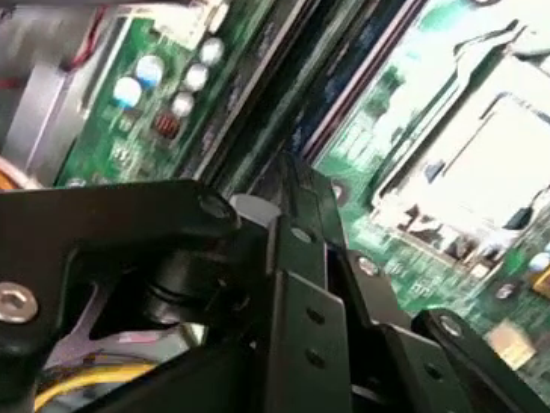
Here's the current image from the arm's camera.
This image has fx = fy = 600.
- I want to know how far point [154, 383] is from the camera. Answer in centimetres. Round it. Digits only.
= 8
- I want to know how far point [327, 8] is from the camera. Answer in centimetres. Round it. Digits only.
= 17
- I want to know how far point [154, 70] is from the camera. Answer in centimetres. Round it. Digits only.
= 17
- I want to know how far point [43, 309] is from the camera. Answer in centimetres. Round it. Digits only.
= 7
